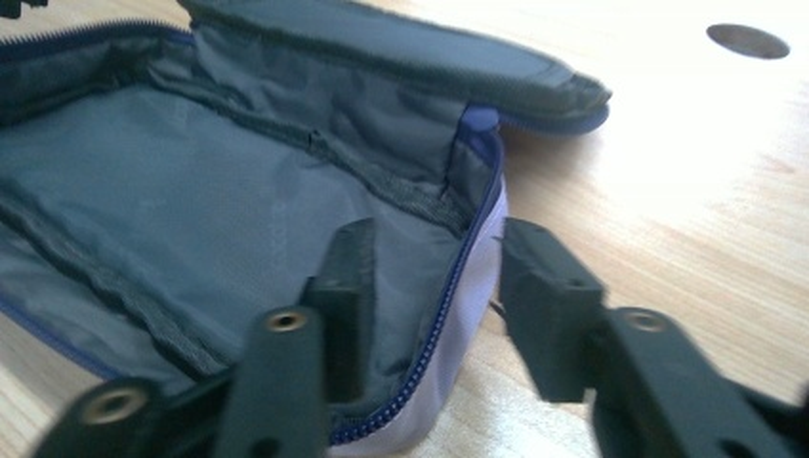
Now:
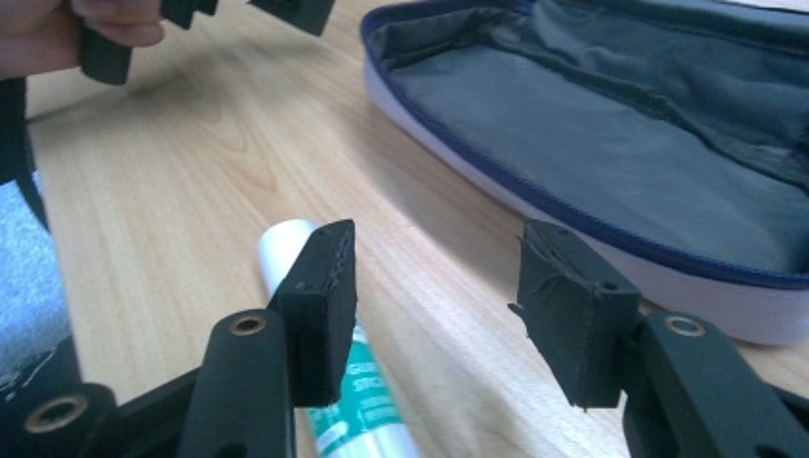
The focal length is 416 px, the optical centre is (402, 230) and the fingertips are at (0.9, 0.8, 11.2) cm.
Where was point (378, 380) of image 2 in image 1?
out of view
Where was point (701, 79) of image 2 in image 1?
[359, 114]
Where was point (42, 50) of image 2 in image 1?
out of view
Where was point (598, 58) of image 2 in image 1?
[267, 94]
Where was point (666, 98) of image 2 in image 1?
[331, 137]
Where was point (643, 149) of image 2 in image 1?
[304, 206]
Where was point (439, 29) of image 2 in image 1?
[57, 72]
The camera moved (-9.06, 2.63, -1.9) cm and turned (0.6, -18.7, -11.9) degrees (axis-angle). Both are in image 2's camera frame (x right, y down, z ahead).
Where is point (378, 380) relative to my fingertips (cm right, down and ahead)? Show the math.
Match in image 1: out of view, so can't triangulate
Depth ≈ 12.1 cm
Right of the camera = (x - centre x) * depth / focal length = (378 - 402) * 12.1 / 416 = -0.7 cm
Down from the camera = (y - centre y) * depth / focal length = (380 - 230) * 12.1 / 416 = 4.4 cm
Offset = (right, down, depth) - fingertips = (-0.7, 4.4, 12.1) - (0.9, 0.8, 11.2) = (-1.6, 3.6, 0.9) cm
Would the fingertips close on that exact spot? no
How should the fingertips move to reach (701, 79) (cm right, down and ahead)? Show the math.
Match in image 1: (359, 114)
Lens distortion: small
With the camera's turn undone = (359, 114) rotated by (-0.6, 18.7, 11.9) degrees = (521, 123)
Disparity in x = 521 - 701 = -180 px
Pixels from centre = 521 - 402 = 119 px
Depth = (focal length * move right - pixels from centre * move ahead) / disparity = (416 * (-9.06) - 119 * (-1.9)) / (-180) = (-3768.96 - (-226.1)) / (-180) = -3542.86 / (-180) = 19.7 cm
Right of the camera = (x - centre x) * depth / focal length = (701 - 402) * 19.7 / 416 = 14.2 cm
Down from the camera = (y - centre y) * depth / focal length = (79 - 230) * 19.7 / 416 = -7.2 cm
Offset = (right, down, depth) - fingertips = (14.2, -7.2, 19.7) - (0.9, 0.8, 11.2) = (13.3, -8.0, 8.5) cm
Would the fingertips close on that exact spot? no
